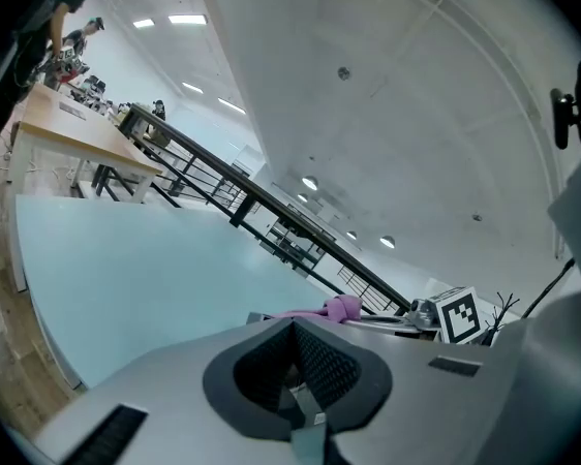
Quick one: depth of the spot at (375, 143)? Answer in a sentence. -> That's 2.70 metres.
In terms of distance from the camera, does the spot at (157, 226) exceed the spot at (284, 214)? (yes/no) -> No.
How far from the camera would you say the spot at (368, 119) is? Answer in a sentence. -> It's 2.37 metres away.
Which lies at the greater depth: the spot at (319, 119) or the spot at (208, 102)? Tell me briefly. -> The spot at (208, 102), by depth.
What's the as-the-crow-flies distance from the spot at (157, 226) to the spot at (346, 124)? Tell me briefly. -> About 3.64 metres.
